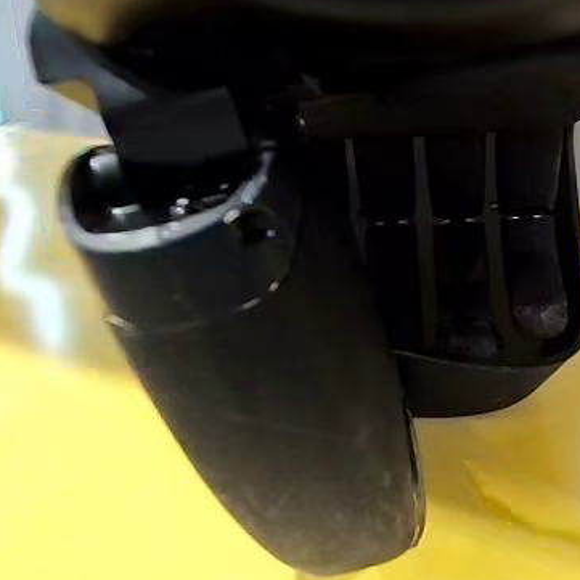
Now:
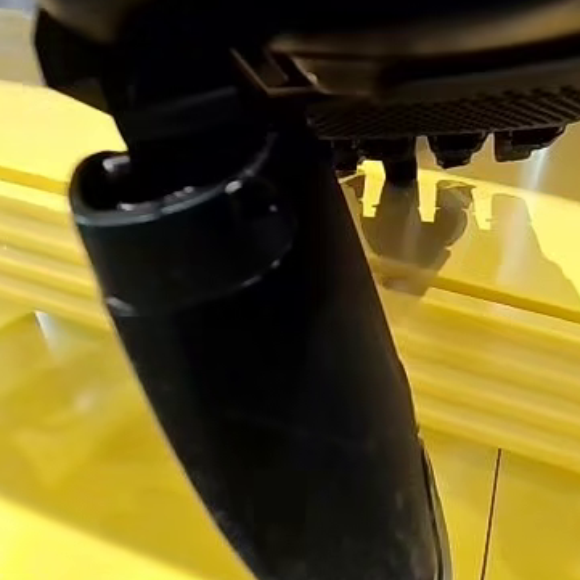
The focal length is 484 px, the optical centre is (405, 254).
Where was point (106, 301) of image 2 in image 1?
on the gripper
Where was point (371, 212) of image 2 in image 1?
out of view
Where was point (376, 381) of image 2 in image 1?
on the gripper
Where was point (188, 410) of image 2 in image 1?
on the gripper
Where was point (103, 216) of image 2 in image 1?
on the gripper
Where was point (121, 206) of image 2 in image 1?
on the gripper
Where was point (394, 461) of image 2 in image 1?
on the gripper
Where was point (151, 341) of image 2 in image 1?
on the gripper
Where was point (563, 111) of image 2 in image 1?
on the gripper
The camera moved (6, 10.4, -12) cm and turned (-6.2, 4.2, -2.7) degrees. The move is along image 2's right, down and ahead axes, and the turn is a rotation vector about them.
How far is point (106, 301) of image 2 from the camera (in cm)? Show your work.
Same point in image 1: it moves with the camera, so can't triangulate
Depth ≈ 6.0 cm
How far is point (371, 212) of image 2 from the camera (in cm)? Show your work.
Same point in image 1: out of view, so can't triangulate
Depth ≈ 17.2 cm
